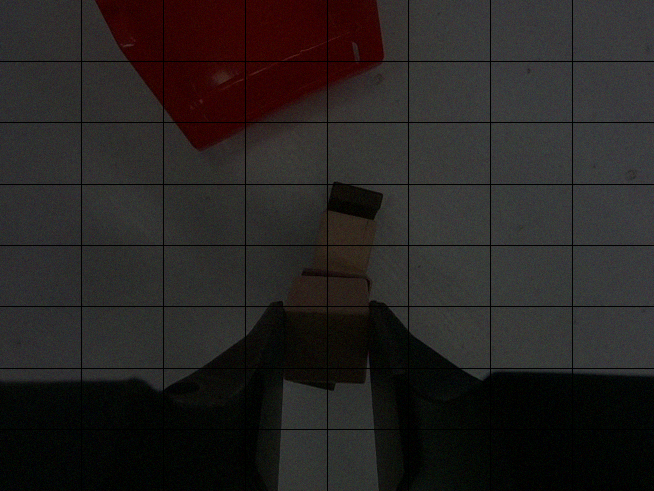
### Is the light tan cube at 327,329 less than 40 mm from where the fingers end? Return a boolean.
true

